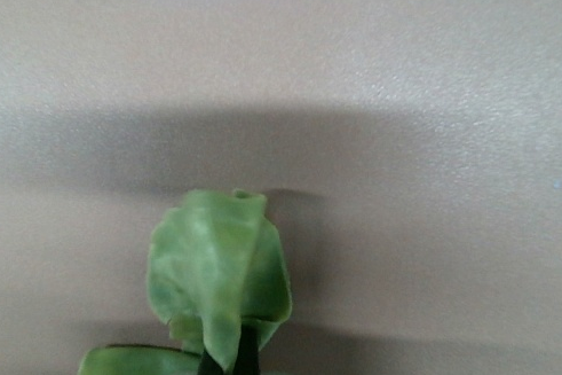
gripper aperture needed for the leaf near 216,275?

1.9 in

Along the viewing direction, how far away is the leaf near 216,275?

5.4 in

